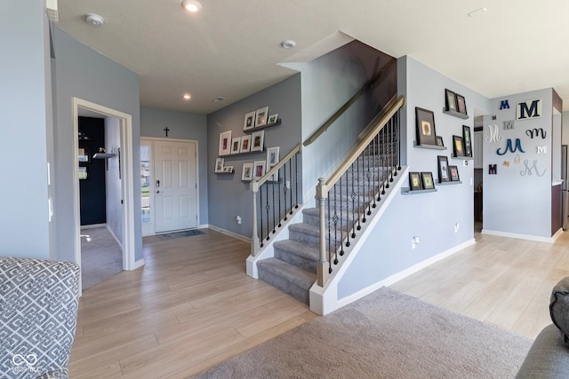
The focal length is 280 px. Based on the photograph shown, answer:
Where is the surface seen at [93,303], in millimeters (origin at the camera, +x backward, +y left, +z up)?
(-2707, 1860, -1110)

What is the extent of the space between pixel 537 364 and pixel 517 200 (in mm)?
5441

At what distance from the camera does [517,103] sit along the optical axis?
15.9ft

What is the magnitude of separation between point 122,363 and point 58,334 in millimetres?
1046

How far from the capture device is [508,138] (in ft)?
16.4

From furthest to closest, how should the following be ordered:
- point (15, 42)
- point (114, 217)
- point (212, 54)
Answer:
point (114, 217), point (212, 54), point (15, 42)

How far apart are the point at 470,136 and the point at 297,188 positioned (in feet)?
9.70

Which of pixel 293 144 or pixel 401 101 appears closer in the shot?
pixel 401 101

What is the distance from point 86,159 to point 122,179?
14.1ft

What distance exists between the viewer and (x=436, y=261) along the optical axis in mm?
3754

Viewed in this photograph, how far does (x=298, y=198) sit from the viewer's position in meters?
3.92

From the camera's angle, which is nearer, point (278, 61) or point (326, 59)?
point (278, 61)

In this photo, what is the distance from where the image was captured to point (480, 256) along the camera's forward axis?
393 cm

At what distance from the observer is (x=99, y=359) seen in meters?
1.90

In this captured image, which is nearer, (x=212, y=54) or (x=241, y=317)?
(x=241, y=317)

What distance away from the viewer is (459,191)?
424cm

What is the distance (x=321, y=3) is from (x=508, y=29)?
1898mm

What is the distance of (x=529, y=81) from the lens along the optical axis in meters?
4.18

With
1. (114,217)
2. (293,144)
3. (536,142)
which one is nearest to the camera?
(293,144)

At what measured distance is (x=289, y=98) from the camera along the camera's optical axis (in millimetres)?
3979

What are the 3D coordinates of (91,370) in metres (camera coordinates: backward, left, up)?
(-1.78, 1.24, -1.16)

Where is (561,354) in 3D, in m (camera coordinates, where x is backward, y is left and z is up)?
(-0.78, -0.78, -0.47)

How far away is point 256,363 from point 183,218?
15.8ft
